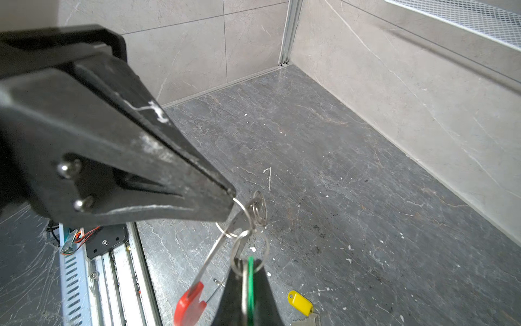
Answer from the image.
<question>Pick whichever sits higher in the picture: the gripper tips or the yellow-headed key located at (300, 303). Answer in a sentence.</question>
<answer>In the picture, the gripper tips appear higher than the yellow-headed key located at (300, 303).</answer>
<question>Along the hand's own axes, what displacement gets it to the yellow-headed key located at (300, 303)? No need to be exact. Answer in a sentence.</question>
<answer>Measured from the fingertips in gripper coordinates, the yellow-headed key located at (300, 303) lies 0.10 m to the right, 0.28 m down and 0.13 m forward.</answer>
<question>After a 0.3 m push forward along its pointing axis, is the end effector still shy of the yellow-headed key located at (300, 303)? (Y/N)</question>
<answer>N</answer>
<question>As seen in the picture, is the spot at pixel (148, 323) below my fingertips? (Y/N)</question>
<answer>Y.</answer>
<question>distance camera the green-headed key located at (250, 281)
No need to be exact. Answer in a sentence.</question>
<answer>The image puts the green-headed key located at (250, 281) at a depth of 0.07 m.</answer>
